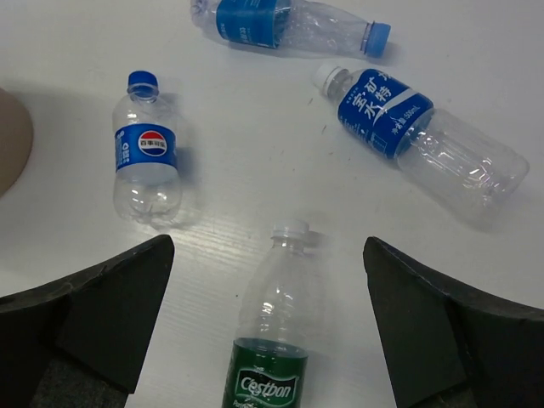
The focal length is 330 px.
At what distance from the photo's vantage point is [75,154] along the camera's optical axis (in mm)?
376

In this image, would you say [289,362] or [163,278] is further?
[289,362]

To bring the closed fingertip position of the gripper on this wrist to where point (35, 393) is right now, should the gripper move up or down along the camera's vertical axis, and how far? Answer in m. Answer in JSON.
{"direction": "down", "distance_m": 0.023}

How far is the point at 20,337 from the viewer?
0.064m

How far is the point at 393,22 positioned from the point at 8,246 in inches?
19.53

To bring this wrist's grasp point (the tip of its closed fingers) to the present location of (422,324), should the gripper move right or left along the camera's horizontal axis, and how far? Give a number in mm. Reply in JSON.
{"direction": "right", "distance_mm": 44}

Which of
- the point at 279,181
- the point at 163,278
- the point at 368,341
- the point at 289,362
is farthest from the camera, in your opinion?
the point at 279,181

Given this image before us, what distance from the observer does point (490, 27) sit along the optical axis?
0.372 m

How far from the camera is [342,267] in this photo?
1.054 ft

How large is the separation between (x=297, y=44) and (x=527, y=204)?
0.290 meters

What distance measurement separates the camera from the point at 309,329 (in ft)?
1.016

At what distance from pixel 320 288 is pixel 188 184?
0.174 meters

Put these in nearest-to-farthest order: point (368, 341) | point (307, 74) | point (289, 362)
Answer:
1. point (289, 362)
2. point (368, 341)
3. point (307, 74)

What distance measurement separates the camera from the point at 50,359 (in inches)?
2.86

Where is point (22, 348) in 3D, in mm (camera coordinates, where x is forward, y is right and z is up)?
(65, -51, -29)

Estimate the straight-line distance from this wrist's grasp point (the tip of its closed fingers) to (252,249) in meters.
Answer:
0.187

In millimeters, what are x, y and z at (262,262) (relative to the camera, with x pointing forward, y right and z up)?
(330, -17, -60)

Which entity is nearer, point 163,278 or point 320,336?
point 163,278

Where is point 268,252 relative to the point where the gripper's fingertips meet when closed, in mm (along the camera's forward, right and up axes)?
(181, -5, -31)

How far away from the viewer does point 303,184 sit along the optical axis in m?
0.345

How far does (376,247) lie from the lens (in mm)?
130

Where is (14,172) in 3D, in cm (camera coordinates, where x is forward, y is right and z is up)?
(36.6, -29.5, 3.3)

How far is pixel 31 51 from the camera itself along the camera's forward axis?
0.418 meters

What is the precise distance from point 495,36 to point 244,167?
1.034ft

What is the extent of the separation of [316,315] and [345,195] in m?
0.121

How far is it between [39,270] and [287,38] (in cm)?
36.3

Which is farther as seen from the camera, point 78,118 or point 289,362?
point 78,118
